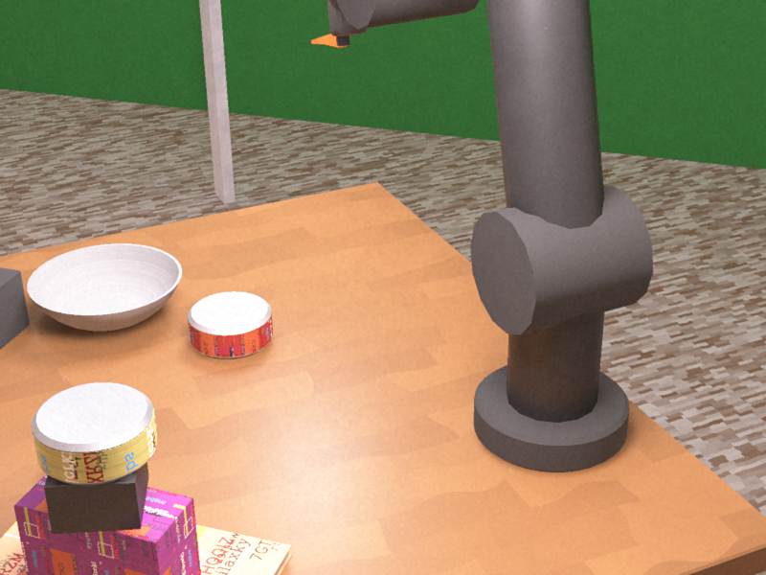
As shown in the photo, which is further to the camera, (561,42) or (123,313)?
(123,313)

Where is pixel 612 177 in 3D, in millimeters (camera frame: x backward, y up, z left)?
(-4001, 349, -729)

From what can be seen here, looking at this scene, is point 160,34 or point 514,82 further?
point 160,34

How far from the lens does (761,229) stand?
12.002 ft

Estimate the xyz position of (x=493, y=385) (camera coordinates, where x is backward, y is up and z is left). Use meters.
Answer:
(-1.149, -0.090, -0.101)

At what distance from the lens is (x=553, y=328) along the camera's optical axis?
1052 mm

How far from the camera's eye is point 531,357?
3.526ft

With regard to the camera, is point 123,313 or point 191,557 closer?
point 191,557

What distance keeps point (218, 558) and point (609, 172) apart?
10.572 feet

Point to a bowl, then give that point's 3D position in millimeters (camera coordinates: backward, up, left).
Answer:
(105,286), at (-1385, 2, 305)

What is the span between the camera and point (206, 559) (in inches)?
38.62

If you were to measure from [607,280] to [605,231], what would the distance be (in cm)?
4.0

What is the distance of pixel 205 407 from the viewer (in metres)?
1.186

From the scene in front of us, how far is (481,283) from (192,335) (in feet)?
1.101

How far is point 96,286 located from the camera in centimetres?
138.3

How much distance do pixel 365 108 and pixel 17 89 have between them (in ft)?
4.584

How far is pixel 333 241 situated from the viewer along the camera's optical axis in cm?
149.5

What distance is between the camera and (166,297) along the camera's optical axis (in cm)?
129.8
